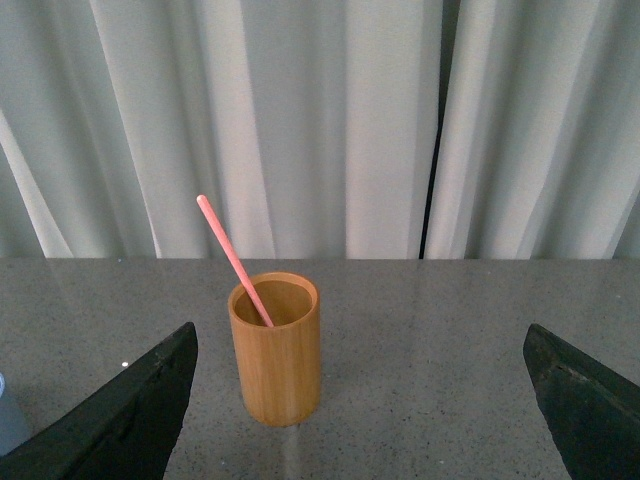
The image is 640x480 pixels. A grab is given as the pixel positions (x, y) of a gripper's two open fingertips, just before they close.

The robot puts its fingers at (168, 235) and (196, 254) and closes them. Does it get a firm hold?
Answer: No

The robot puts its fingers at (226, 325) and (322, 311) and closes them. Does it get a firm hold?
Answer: Yes

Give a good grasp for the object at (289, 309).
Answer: [[226, 326], [321, 308]]

